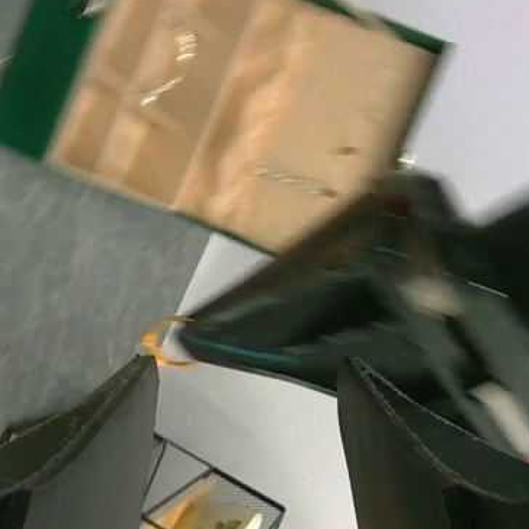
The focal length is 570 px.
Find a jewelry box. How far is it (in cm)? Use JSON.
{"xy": [183, 79], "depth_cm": 50.7}
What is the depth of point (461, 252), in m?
0.143
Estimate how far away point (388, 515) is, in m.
0.093
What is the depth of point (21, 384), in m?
0.524
